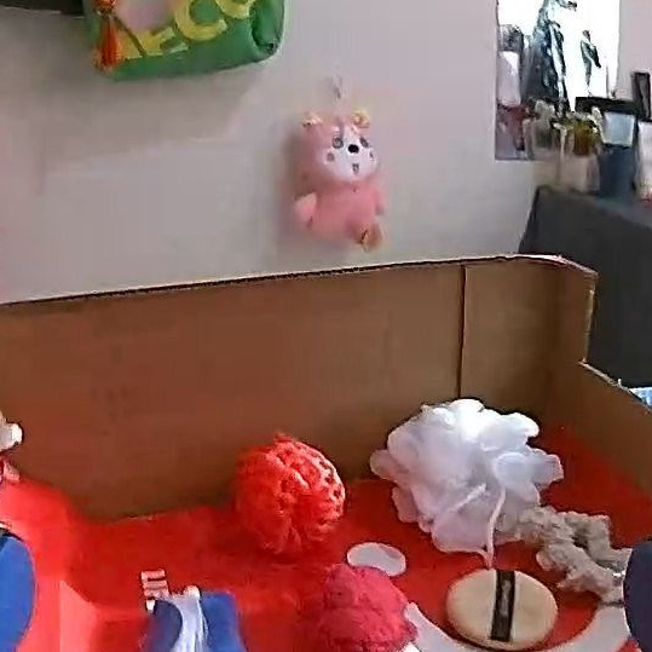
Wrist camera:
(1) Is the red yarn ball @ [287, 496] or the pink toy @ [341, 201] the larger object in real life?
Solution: pink toy
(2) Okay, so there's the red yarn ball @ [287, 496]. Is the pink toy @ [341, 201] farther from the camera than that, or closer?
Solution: farther
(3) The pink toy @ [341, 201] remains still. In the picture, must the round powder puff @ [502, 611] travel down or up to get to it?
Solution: up
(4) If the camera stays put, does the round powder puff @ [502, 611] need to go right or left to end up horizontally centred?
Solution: left
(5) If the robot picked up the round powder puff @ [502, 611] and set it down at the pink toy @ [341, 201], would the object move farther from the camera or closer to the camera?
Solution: farther
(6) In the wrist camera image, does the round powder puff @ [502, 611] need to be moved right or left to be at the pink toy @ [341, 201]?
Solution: left
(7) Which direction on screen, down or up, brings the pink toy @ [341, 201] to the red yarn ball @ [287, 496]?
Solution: down
